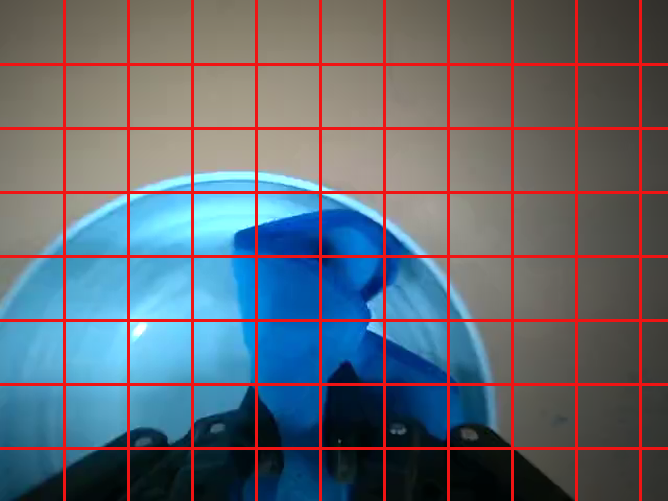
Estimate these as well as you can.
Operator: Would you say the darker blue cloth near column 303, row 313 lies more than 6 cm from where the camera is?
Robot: Yes
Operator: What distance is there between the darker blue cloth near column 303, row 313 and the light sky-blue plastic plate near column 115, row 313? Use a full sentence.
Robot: Measured in 3D, the distance from the darker blue cloth near column 303, row 313 to the light sky-blue plastic plate near column 115, row 313 is 9.0 cm.
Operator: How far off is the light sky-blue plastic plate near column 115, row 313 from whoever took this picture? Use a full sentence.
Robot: The camera is separated from the light sky-blue plastic plate near column 115, row 313 by 16.6 cm.
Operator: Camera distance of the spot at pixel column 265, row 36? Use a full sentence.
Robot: The spot at pixel column 265, row 36 appears at a camera distance of 17.7 cm.
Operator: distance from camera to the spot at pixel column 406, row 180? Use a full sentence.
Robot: In this image, the depth of the spot at pixel column 406, row 180 is roughly 17.9 cm.
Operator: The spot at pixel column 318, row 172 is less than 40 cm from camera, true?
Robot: Yes
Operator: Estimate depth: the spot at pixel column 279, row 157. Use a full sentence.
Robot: In this image, the depth of the spot at pixel column 279, row 157 is roughly 17.7 cm.
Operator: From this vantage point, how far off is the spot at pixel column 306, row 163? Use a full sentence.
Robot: By my estimate, the spot at pixel column 306, row 163 is 17.7 cm from the camera.
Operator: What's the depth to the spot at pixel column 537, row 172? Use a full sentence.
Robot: The distance between the lens and the spot at pixel column 537, row 172 is 18.2 cm.
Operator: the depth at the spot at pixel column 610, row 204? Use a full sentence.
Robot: From the lens, the spot at pixel column 610, row 204 is about 18.4 cm away.
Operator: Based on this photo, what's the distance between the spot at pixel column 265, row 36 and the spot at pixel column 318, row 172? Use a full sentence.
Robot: Taking depth into account, the spot at pixel column 265, row 36 and the spot at pixel column 318, row 172 are 6.5 cm apart.
